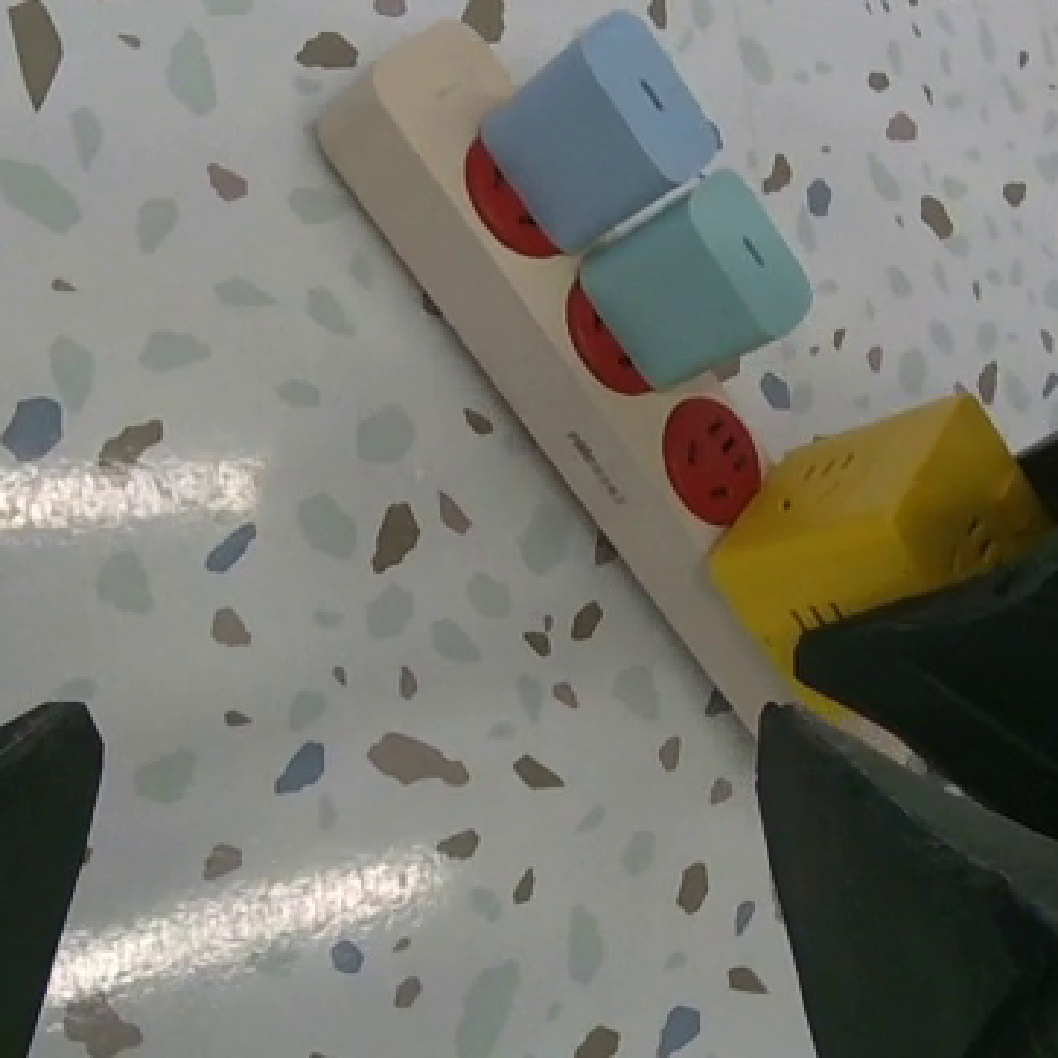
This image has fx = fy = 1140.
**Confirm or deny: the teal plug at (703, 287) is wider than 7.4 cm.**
no

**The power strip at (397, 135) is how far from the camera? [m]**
Roughly 0.282 m.

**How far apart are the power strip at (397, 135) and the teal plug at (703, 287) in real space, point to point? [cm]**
That's roughly 8.5 cm.

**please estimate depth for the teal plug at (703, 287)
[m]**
0.275 m, roughly.

